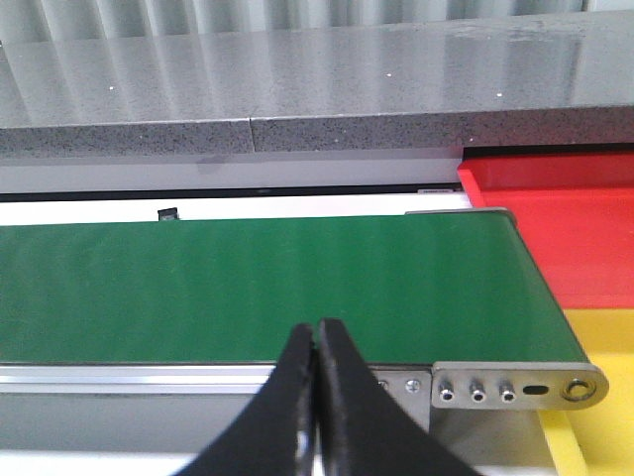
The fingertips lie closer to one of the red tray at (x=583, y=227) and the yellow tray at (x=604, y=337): the yellow tray.
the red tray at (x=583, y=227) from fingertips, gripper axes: Right by 24.5 cm, down by 9.0 cm and forward by 33.1 cm.
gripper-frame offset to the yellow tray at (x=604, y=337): Right by 18.6 cm, down by 11.0 cm and forward by 18.0 cm.
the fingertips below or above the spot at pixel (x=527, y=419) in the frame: Above.
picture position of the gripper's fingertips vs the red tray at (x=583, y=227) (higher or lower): Lower.
